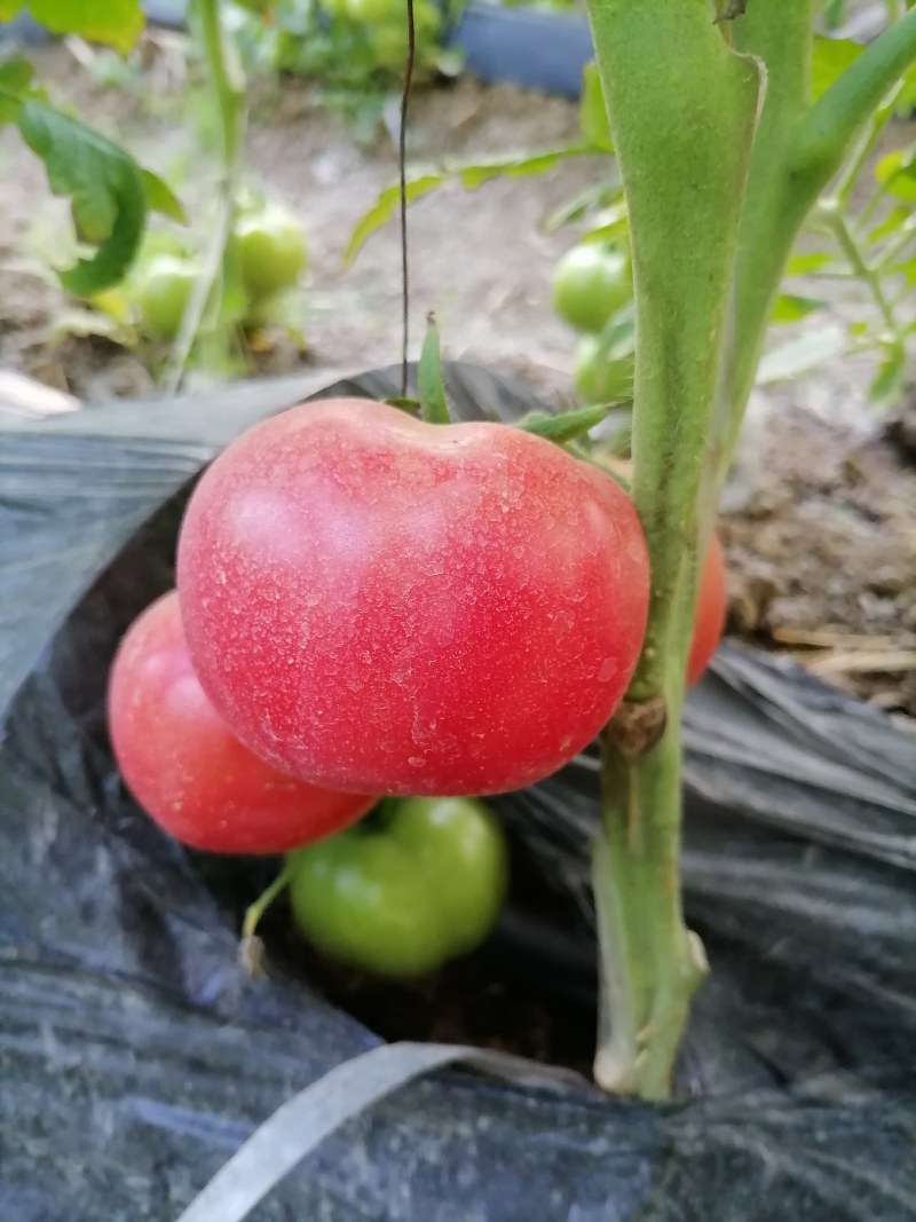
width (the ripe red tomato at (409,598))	3.4 inches
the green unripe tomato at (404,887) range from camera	15.0 inches
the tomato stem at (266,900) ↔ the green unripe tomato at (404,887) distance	1.4 inches
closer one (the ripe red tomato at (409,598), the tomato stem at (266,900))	the ripe red tomato
